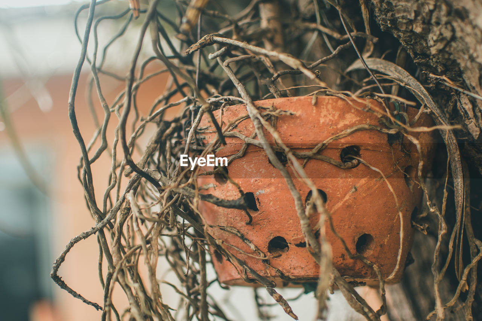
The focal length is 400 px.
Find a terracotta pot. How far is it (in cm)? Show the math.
Position in the image: (339, 187)
Edges: (202, 212), (425, 169)
Apparent span = sqrt((425 - 202)^2 + (212 - 169)^2) = 227 px
True span ≈ 15.5 cm
Distance = focal length * true span / apparent span = 400 * 15.5 / 227 = 27.3 cm
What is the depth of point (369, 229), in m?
0.27
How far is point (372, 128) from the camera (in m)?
0.26
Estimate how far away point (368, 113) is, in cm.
26.6
